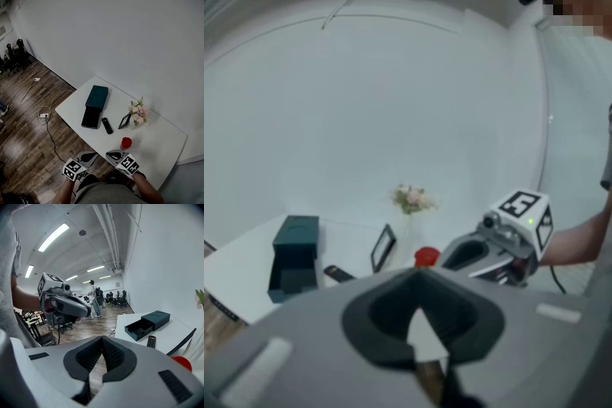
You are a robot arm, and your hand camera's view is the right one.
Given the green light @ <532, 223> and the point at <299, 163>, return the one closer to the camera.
the green light @ <532, 223>
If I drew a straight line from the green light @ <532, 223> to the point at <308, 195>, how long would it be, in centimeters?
88.7 cm
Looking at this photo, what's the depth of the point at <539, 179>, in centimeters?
45.0 cm
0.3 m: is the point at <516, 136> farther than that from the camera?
yes
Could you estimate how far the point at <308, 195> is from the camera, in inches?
26.0 in
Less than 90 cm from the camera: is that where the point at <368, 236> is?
yes
